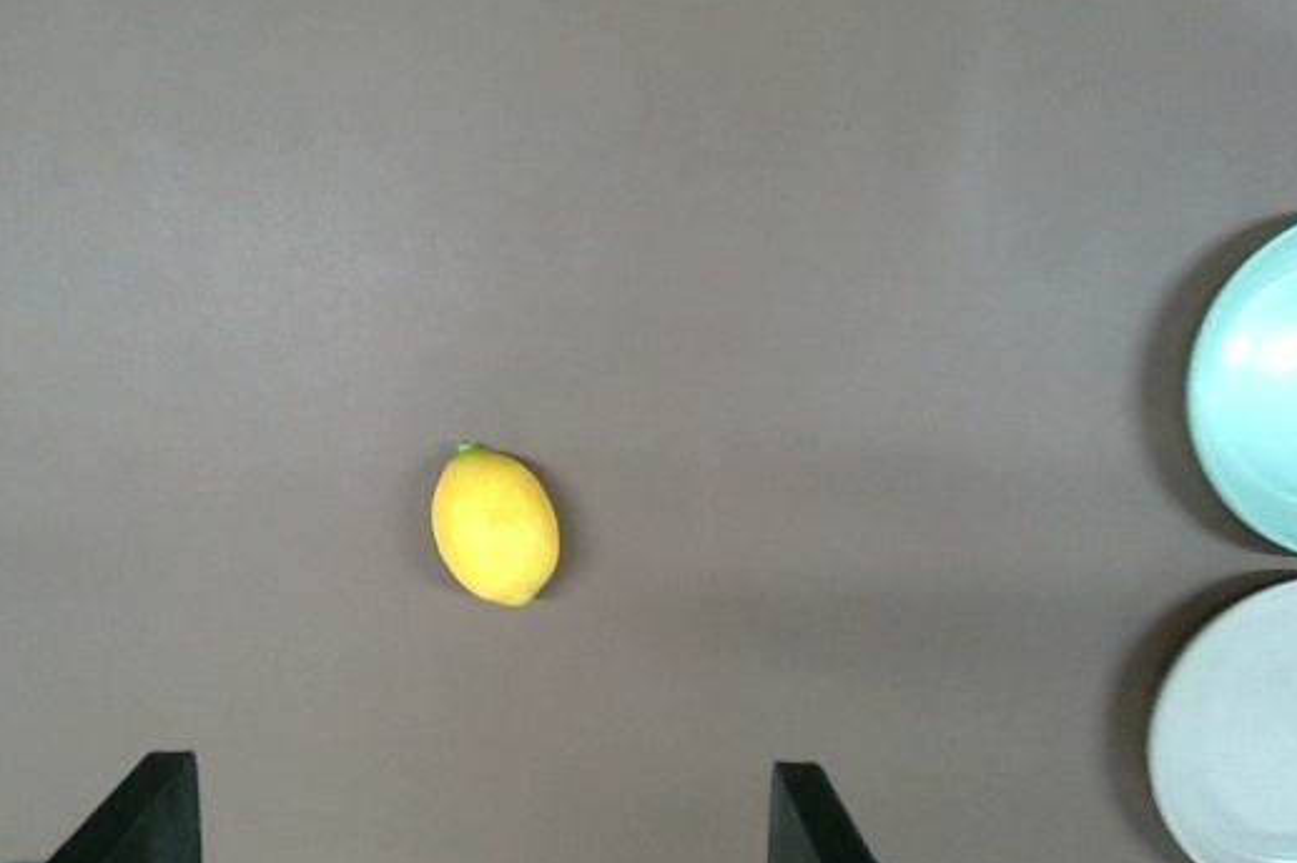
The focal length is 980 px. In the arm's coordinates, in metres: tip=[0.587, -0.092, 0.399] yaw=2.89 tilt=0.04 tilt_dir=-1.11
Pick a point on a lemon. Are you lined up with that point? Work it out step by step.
Lemon: pixel (497, 533)
Going straight down, the gripper lands at: (549, 519)
Offset right in the image ≈ -0.028 m
Offset up in the image ≈ -0.005 m
Image right, in the arm's axes = (cos(yaw), sin(yaw)) = (cos(2.89), sin(2.89)) = (-0.969, 0.249)
Image up, in the arm's axes = (-sin(yaw), cos(yaw)) = (-0.249, -0.969)
Move = offset right × image right + offset up × image up = -0.028 × (-0.969, 0.249) + (-0.005) × (-0.249, -0.969) = (0.028, -0.002) m
Target = tip + move = (0.587, -0.092) + (0.028, -0.002) = (0.615, -0.094) m
Length of the move = √(0.028² + (-0.002)²) = 0.028 m
Lined up (within 0.02 m)? 0.028 ≥ 0.02, so no
